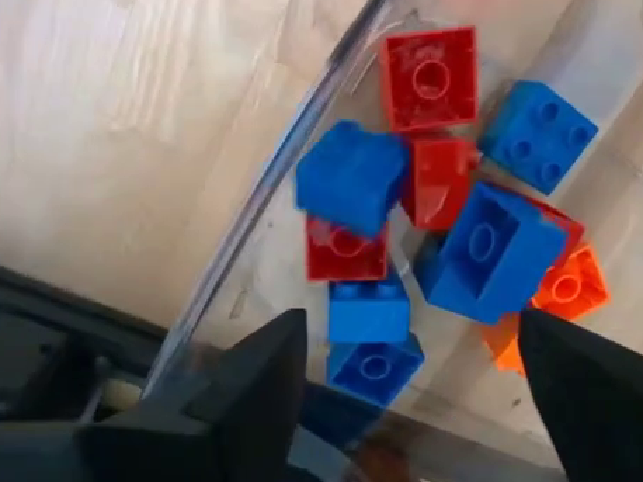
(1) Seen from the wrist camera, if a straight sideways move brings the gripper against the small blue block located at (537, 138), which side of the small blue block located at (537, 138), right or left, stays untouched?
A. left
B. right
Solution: B. right
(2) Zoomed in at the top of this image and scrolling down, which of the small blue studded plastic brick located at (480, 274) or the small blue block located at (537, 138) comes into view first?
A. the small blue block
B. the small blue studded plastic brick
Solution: A. the small blue block
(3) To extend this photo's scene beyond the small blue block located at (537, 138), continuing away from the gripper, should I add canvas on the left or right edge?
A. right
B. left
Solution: A. right
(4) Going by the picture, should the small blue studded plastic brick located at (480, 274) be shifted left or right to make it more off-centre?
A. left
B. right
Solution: B. right
